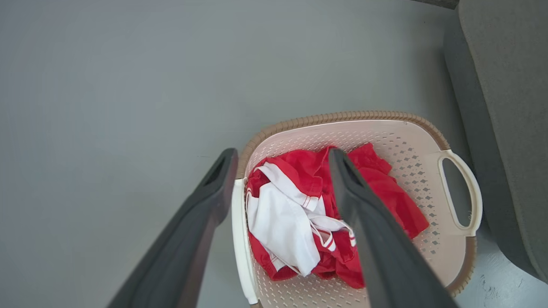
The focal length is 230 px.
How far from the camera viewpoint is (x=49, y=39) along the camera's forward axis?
0.34 m

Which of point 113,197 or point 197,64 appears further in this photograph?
point 197,64

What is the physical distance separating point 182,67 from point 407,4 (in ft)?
1.79

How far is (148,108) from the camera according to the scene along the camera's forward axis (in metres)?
0.35

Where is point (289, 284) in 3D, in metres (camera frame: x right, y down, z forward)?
(0.021, 0.176, 0.313)

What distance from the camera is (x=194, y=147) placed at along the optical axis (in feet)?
1.16

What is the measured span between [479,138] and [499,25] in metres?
0.19

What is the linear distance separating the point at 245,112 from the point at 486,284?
0.57m

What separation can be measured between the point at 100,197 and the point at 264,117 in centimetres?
26.7

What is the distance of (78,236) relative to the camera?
29.8cm

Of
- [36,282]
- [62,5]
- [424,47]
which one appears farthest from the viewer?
[424,47]

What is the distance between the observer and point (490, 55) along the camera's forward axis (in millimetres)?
361

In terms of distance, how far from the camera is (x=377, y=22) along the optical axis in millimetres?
491

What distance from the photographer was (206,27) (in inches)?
15.63

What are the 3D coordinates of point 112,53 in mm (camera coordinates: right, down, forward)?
(-260, -162, 353)

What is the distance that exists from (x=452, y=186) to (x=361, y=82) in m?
0.27

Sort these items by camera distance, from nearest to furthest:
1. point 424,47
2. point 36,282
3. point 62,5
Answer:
point 36,282 < point 62,5 < point 424,47

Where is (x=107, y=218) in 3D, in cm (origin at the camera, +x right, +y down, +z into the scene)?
(-22.7, 8.9, 31.1)

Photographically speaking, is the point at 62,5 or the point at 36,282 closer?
the point at 36,282

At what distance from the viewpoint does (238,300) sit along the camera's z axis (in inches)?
13.04

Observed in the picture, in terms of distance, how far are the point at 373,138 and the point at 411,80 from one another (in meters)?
0.25

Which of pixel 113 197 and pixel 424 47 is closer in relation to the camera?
pixel 113 197

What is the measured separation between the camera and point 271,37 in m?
0.42
